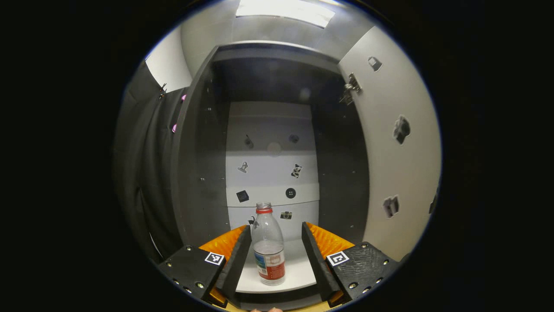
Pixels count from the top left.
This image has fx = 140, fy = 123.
Operator: Can you tell me which is farther away, point 222,118 or the cabinet door @ 394,151?
Robot: Point 222,118
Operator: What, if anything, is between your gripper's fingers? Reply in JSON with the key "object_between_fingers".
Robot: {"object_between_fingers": "clear plastic bottle"}
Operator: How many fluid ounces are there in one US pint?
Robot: 16 fluid ounces
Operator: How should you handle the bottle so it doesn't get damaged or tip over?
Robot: Grip it gently around the body and keep it upright, so the thin sides aren't crushed.
Operator: Point 248,194 further away than point 310,58? Yes or no?
Robot: Yes
Operator: Note to self: check how much farther the open dark cabinet @ 198,173 is from the camera than point 315,255.
Robot: 0.142 m
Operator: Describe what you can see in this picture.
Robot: A fisheye view shows a gripper with black and orange fingers around a clear bottle with a red and blue label, in front of an open dark cabinet with a pale interior back.
